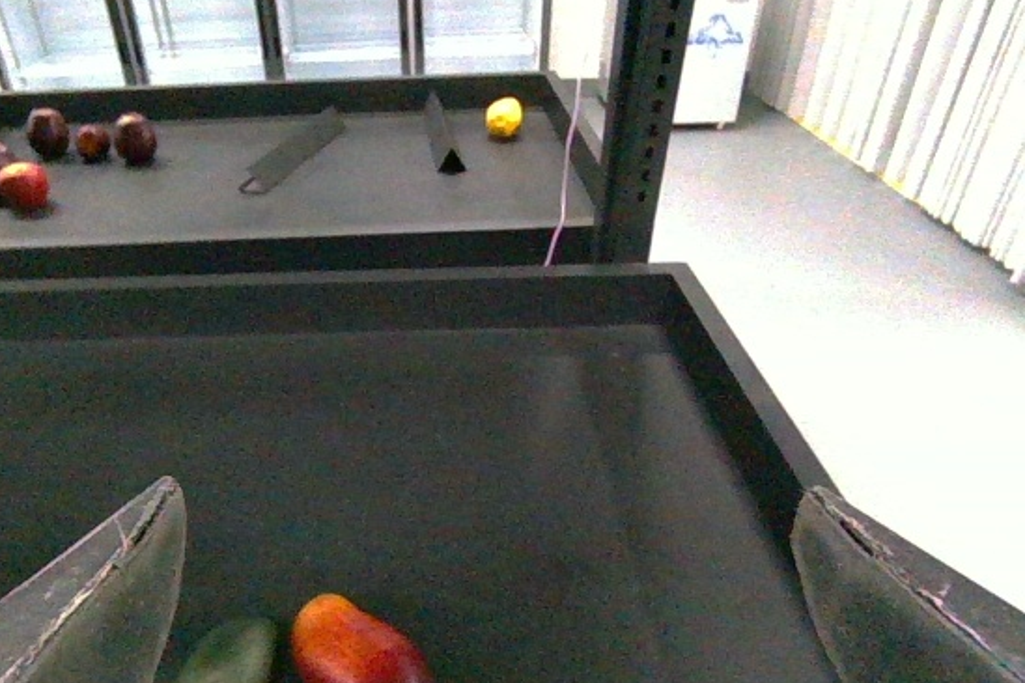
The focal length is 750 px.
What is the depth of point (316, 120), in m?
1.427
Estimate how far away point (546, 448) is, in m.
0.704
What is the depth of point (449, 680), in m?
0.500
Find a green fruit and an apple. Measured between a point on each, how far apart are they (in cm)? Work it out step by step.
Green fruit: pixel (223, 682), depth: about 46.0 cm
Apple: pixel (23, 185), depth: about 117.4 cm
Difference across the image: about 69.4 cm
Depth difference = 117.4 - 46.0 = 71.4 cm
Distance = sqrt(difference across the image^2 + depth difference^2) = sqrt(69.4^2 + 71.4^2) = 99.6 cm
